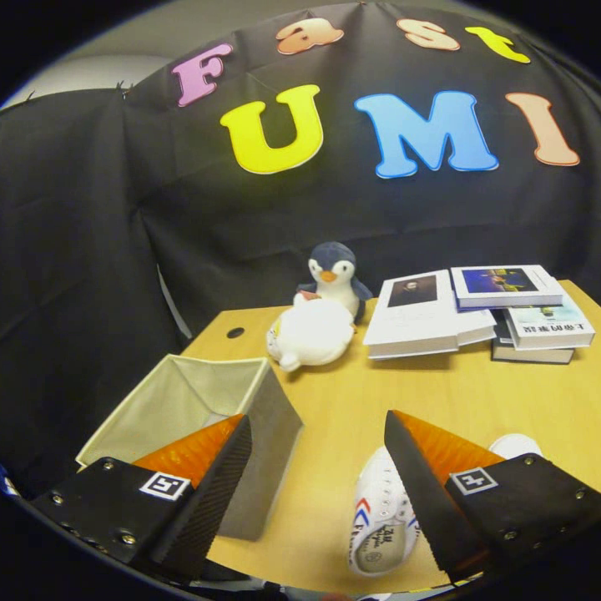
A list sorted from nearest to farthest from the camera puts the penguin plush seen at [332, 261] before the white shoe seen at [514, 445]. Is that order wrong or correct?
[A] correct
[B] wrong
B
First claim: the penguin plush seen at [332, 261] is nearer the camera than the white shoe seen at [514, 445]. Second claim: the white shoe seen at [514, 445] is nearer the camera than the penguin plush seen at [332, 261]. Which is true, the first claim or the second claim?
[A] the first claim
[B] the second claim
B
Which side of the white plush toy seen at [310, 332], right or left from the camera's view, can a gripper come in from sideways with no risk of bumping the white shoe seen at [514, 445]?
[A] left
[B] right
A
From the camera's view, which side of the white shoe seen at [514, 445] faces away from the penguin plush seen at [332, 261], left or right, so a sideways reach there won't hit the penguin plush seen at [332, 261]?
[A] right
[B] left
A
